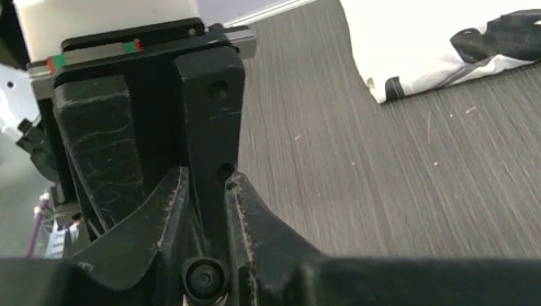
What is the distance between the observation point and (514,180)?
1.353 ft

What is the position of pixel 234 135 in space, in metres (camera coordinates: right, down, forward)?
(-0.013, -0.006, 0.164)

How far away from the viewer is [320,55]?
565mm

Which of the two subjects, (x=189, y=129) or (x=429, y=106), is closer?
(x=189, y=129)

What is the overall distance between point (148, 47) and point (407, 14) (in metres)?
0.430

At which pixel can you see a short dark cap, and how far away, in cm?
[203,278], 11.7 cm

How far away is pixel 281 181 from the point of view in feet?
1.586

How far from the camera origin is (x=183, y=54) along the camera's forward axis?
0.151 meters

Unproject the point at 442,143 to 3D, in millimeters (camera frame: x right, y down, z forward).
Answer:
(154, -10, 451)

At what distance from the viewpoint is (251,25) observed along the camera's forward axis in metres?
0.644

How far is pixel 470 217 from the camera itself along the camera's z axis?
1.332 ft

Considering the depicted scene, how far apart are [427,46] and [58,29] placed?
0.417 meters

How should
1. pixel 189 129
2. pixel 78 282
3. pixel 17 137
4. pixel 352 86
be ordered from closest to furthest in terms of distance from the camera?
pixel 78 282
pixel 189 129
pixel 17 137
pixel 352 86

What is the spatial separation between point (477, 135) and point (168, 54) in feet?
1.205

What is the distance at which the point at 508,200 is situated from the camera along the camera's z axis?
1.329ft

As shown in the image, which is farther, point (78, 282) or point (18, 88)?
point (18, 88)

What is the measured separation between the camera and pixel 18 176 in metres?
0.618

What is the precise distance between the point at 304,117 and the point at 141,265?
0.452 m
